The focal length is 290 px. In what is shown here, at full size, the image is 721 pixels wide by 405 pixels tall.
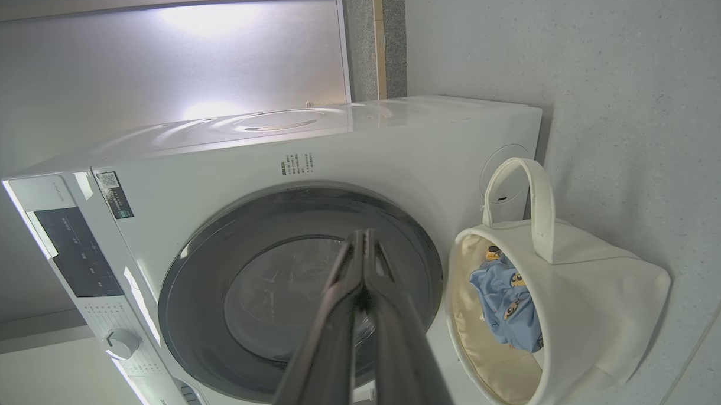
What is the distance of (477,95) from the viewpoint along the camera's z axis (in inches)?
27.19

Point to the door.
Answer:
(302, 287)

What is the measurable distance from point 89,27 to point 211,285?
46.03 inches

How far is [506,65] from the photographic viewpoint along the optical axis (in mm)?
589

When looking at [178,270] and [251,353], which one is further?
[251,353]

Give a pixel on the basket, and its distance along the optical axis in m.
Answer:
(597, 317), 0.351 m

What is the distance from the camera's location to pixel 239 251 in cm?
42.9

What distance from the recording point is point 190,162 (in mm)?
377

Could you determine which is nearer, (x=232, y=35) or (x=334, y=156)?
(x=334, y=156)

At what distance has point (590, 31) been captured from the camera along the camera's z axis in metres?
0.409

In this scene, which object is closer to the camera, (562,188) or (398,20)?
(562,188)

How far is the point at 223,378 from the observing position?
20.68 inches

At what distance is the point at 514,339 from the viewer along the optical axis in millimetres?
390

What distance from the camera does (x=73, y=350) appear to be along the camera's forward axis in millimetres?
1201

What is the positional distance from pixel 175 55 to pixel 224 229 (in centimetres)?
105.1

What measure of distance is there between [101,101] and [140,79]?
0.167 metres

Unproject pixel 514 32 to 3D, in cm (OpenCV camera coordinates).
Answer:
(30.2, -33.4, 55.2)

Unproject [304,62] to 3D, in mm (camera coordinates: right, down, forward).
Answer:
(-242, -594, 1224)

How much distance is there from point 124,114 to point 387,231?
4.010 feet
